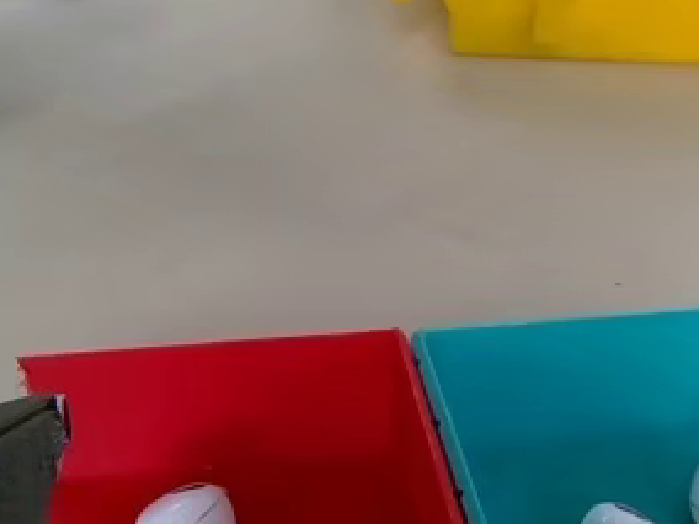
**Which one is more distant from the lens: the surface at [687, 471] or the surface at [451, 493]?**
The surface at [687, 471].

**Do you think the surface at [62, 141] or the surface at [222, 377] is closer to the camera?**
The surface at [222, 377].

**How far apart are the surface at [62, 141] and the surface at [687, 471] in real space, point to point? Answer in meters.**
0.217 m.

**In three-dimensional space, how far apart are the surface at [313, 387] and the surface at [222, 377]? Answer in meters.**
0.018 m.

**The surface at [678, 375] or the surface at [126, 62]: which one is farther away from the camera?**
The surface at [126, 62].

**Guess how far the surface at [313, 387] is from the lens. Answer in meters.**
0.194 m.

